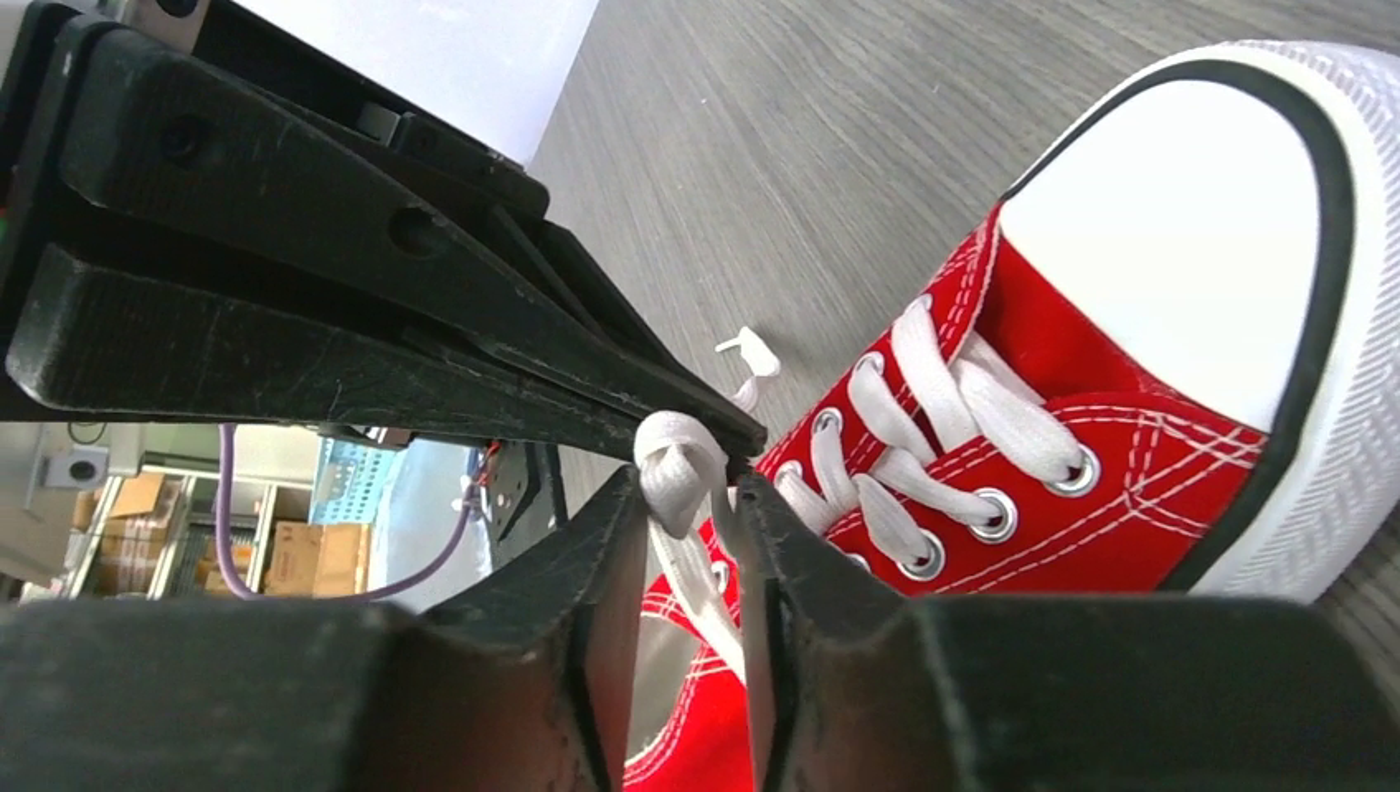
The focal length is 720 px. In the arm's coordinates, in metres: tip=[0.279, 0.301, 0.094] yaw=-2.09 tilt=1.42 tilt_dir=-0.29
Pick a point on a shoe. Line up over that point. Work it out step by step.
Shoe: at (1110, 421)
Where the gripper would land: (689, 479)
Offset right in the image ≈ 0.069 m
Offset up in the image ≈ -0.001 m
Image right, in the arm's axes = (cos(yaw), sin(yaw)) = (cos(-2.09), sin(-2.09)) = (-0.496, -0.868)
Image up, in the arm's axes = (-sin(yaw), cos(yaw)) = (0.868, -0.496)
Move = offset right × image right + offset up × image up = 0.069 × (-0.496, -0.868) + (-0.001) × (0.868, -0.496) = (-0.035, -0.059) m
New position = tip + move = (0.279, 0.301) + (-0.035, -0.059) = (0.244, 0.242) m
Length of the move = √((-0.035)² + (-0.059)²) = 0.069 m
Lined up already (within 0.02 m)? 0.069 ≥ 0.02, so no
